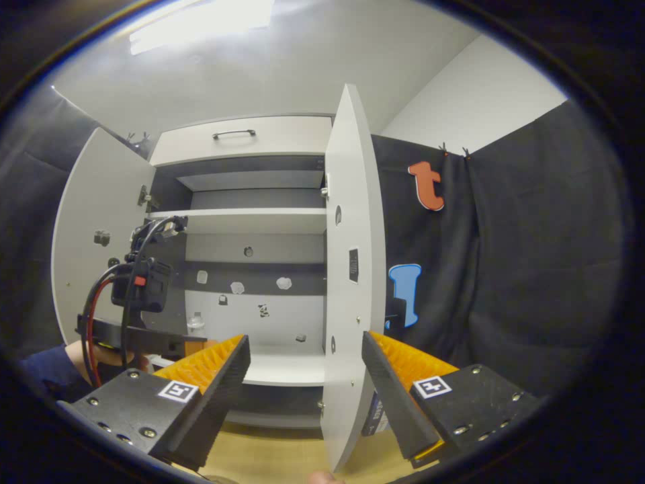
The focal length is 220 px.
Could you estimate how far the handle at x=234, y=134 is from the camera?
The handle at x=234, y=134 sits about 454 millimetres away.
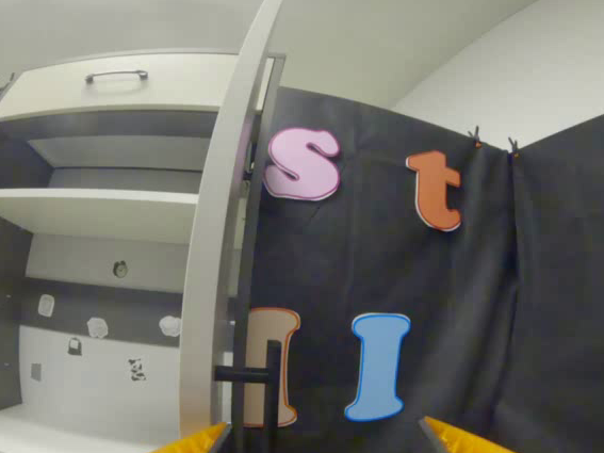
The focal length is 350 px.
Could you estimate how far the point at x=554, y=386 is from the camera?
The point at x=554, y=386 sits about 573 millimetres away.
